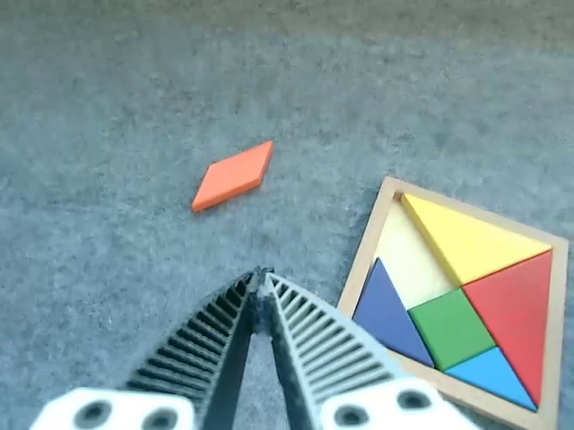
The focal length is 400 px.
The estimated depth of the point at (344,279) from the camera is 24.5cm.
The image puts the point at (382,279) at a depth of 23.7cm.
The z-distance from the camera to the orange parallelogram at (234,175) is 27.1cm.
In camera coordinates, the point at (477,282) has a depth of 23.7cm.
